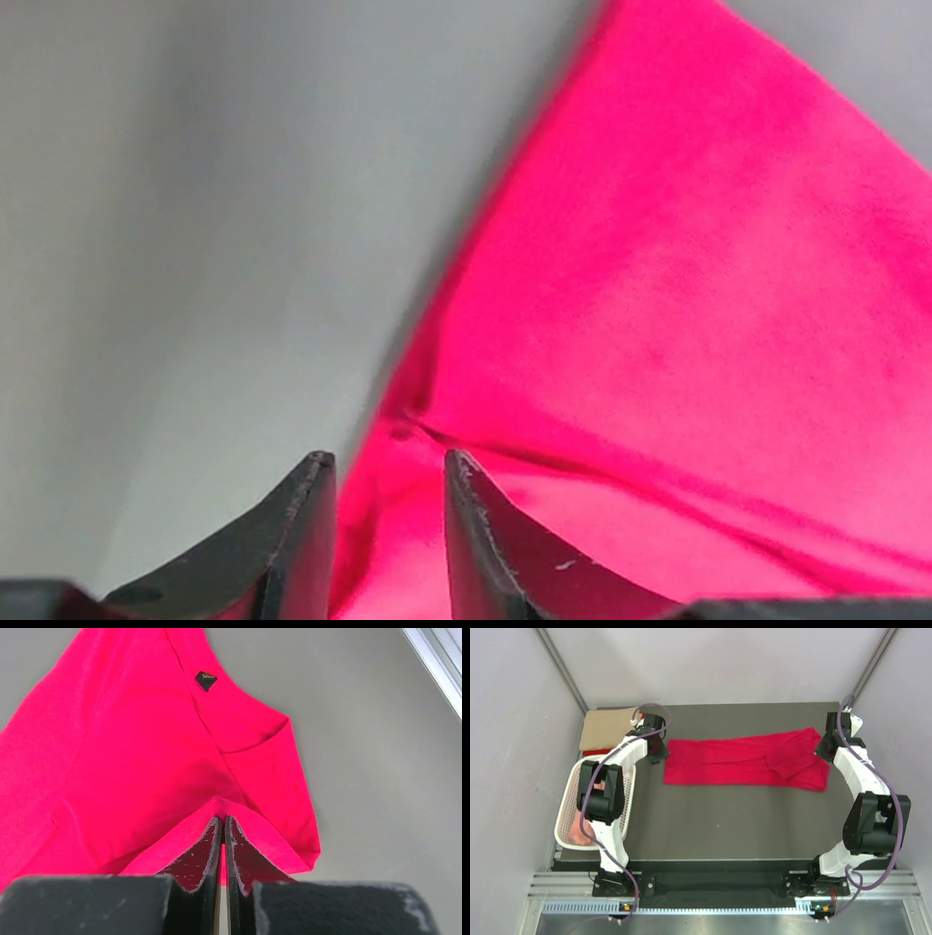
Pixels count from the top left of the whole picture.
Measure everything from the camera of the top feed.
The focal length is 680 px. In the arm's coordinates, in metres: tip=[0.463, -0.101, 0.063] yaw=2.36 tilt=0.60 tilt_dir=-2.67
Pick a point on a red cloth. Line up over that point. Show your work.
Red cloth: at (687, 343)
Spot straight below the gripper: (359, 409)
Gap right in the picture ≈ 0.094 m
Gap up in the picture ≈ 0.014 m
Picture right, in the arm's axes = (cos(yaw), sin(yaw)) = (cos(2.36), sin(2.36)) = (-0.710, 0.704)
Picture up, in the arm's axes = (-sin(yaw), cos(yaw)) = (-0.704, -0.710)
Move = gap right × picture right + gap up × picture up = 0.094 × (-0.710, 0.704) + 0.014 × (-0.704, -0.710) = (-0.077, 0.056) m
Goal = tip + move = (0.463, -0.101) + (-0.077, 0.056) = (0.386, -0.045) m
Distance to move = √((-0.077)² + 0.056²) = 0.095 m
Lined up before moving (within 0.02 m)? 0.095 ≥ 0.02, so no
